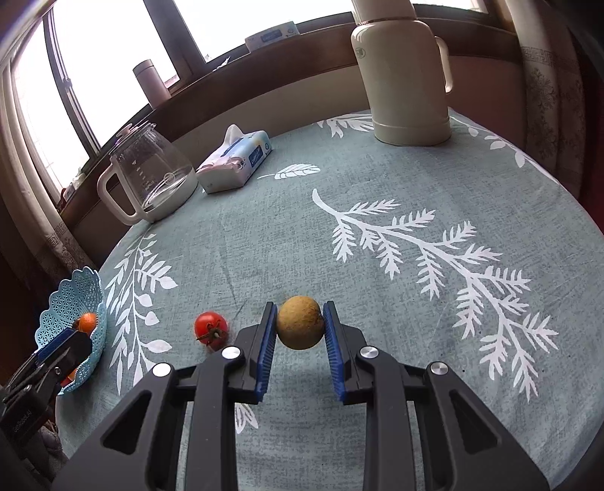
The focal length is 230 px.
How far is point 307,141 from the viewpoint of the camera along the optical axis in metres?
0.39

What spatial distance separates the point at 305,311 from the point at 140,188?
0.46m

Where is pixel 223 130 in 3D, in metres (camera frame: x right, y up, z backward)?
(-0.198, 0.306, -0.520)

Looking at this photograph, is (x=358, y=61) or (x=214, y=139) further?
(x=214, y=139)

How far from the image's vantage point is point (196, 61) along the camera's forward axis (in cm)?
48.2

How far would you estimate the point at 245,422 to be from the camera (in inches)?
4.62

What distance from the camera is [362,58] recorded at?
8.73 inches

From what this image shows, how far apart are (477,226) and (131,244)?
21.33 inches

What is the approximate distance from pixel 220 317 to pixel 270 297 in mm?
44

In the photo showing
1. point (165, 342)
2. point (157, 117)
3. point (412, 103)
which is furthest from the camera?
point (157, 117)

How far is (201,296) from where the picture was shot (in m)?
0.21

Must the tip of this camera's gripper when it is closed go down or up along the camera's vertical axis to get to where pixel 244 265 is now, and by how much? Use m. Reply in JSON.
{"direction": "up", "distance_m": 0.021}

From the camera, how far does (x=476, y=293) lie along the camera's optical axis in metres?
0.12

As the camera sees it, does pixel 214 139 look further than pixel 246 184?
Yes

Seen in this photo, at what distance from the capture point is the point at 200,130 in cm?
51.6

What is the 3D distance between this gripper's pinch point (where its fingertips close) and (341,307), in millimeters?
38

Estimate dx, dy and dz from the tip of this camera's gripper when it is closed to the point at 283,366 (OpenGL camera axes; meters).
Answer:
(-0.012, -0.040, -0.009)

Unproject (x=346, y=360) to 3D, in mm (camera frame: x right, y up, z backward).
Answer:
(17, -40, -75)

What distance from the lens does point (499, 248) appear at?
130mm

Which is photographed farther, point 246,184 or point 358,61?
point 246,184

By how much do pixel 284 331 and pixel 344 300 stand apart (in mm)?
63

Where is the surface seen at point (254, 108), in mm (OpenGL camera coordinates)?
(-112, 346, -487)

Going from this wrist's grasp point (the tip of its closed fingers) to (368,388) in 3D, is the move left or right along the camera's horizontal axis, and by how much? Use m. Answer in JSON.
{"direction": "right", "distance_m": 0.021}

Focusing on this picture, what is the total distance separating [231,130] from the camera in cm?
38.7

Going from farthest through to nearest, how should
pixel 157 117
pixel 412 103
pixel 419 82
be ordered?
pixel 157 117 → pixel 412 103 → pixel 419 82

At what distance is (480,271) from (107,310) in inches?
18.29
